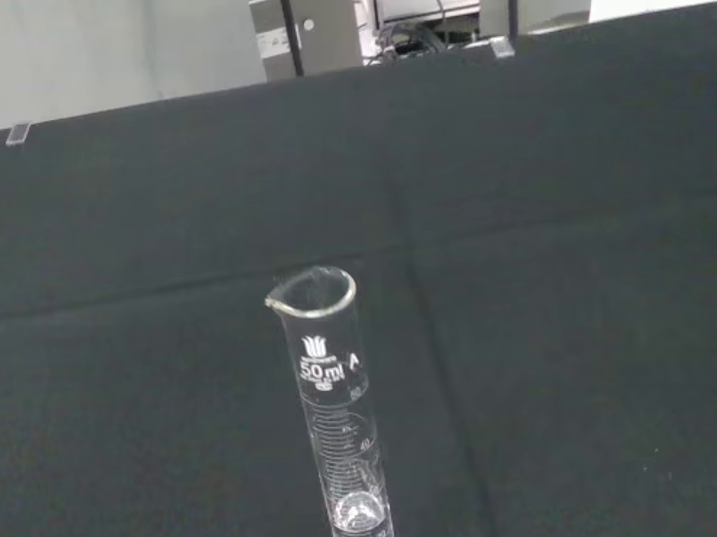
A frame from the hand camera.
> I need the actual distance from the surface at column 5, row 287 to the cylinder at column 351, row 485, not the on-screen one. (Unit: inches)
17.1 inches
> depth from camera for the cylinder at column 351, row 485
(Unit: inches)
13.8 inches
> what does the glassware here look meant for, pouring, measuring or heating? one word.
measuring
> What's the depth of the surface at column 519, row 25 in this frame in inches?
86.2 inches
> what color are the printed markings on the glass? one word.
white
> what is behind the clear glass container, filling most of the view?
a dark cloth
